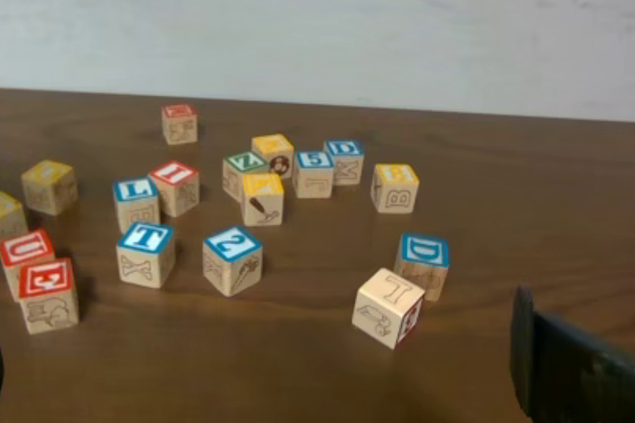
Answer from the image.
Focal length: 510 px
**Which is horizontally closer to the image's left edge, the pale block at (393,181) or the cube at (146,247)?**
the cube

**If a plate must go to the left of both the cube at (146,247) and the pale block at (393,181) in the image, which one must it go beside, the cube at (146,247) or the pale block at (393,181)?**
the cube

